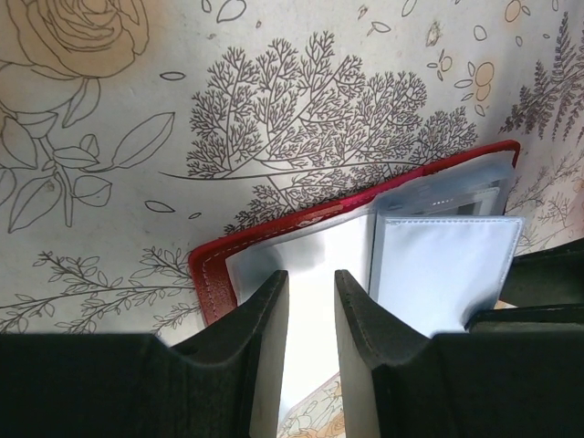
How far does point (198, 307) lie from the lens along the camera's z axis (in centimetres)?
14.3

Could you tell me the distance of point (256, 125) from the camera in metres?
0.12

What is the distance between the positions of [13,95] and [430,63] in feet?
0.41

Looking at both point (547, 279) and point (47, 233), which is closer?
point (47, 233)

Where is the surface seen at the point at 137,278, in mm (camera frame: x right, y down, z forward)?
(-48, 19, 125)

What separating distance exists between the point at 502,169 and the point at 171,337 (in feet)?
0.51

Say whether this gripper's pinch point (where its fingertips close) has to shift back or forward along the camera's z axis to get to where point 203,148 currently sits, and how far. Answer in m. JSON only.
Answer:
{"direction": "back", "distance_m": 0.034}

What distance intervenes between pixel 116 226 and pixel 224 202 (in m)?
0.03

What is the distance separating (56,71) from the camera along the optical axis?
9.0 cm

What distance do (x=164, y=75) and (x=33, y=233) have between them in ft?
0.17

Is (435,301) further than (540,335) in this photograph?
Yes

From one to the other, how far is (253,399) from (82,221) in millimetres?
71

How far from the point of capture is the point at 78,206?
106 mm

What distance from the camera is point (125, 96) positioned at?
9.9 centimetres

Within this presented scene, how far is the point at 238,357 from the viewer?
0.07 m

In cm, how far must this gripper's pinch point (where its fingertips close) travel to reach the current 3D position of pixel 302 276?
1.1

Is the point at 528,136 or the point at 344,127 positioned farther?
the point at 528,136

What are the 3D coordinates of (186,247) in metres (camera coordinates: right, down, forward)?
(-0.034, 0.009, 0.128)

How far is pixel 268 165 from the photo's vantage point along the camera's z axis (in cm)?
12.8

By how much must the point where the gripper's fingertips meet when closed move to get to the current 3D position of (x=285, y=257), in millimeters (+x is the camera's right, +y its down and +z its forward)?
(-10, -6, 0)

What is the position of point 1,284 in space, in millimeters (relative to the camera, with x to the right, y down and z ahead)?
(-76, 17, 107)

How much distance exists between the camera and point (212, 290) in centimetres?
14.0

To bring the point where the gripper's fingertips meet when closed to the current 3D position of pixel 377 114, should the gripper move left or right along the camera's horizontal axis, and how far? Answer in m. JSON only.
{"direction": "right", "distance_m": 0.023}

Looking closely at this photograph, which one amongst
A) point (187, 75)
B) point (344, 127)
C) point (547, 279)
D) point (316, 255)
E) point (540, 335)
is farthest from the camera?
point (547, 279)

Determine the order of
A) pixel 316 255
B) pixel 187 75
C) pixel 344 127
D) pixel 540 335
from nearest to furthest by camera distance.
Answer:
pixel 540 335
pixel 187 75
pixel 344 127
pixel 316 255

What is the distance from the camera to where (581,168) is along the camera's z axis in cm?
23.9

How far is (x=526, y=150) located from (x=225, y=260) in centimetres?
16.4
